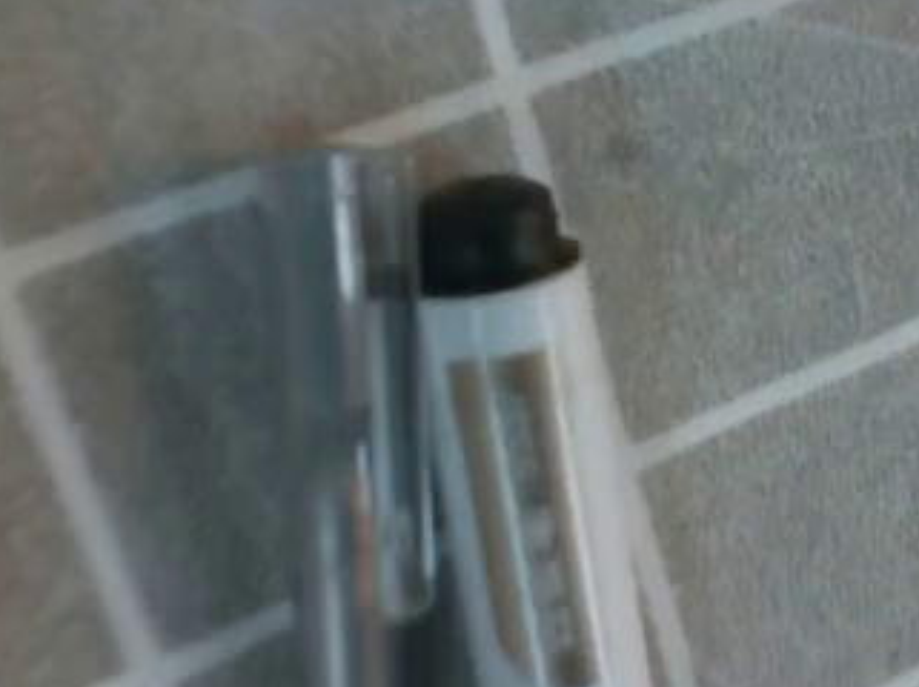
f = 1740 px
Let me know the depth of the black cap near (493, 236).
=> 16 cm
